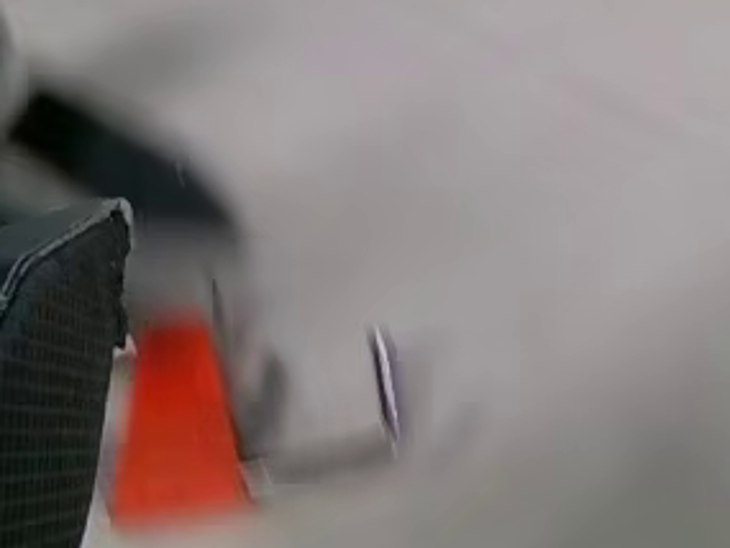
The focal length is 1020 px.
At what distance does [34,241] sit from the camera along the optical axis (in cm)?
8.3

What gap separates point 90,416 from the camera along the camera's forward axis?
3.50 inches

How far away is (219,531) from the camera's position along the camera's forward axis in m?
0.218

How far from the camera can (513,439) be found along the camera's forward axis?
22.6 centimetres

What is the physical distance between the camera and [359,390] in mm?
241

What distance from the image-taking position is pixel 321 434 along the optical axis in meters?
0.234

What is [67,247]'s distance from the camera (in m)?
0.086

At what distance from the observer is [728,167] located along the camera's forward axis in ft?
0.923

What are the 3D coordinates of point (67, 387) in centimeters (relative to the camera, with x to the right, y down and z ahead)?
(-2.4, 0.9, 8.3)

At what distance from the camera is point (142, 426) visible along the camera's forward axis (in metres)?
0.231

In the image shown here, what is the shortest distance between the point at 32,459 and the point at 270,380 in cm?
17.1

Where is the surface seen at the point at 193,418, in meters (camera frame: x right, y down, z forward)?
(-0.039, 0.033, 0.233)

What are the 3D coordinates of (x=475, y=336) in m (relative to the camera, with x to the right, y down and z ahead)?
(0.027, 0.015, 0.249)
